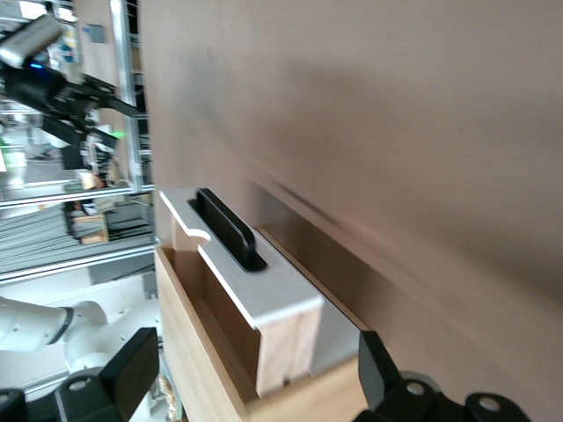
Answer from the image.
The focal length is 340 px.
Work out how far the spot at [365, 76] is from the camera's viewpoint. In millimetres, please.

390 millimetres.

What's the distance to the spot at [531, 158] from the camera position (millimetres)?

260 millimetres.

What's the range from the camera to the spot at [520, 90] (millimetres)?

260 millimetres.

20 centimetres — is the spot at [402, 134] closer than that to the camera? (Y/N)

N.

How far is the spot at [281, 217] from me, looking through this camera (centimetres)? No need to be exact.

62 centimetres.

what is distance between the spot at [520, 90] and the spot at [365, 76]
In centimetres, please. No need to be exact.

17 centimetres.

